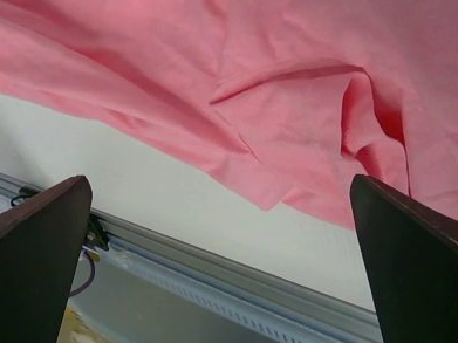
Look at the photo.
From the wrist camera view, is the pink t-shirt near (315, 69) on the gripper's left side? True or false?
False
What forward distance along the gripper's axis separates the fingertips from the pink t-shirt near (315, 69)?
Approximately 9 cm
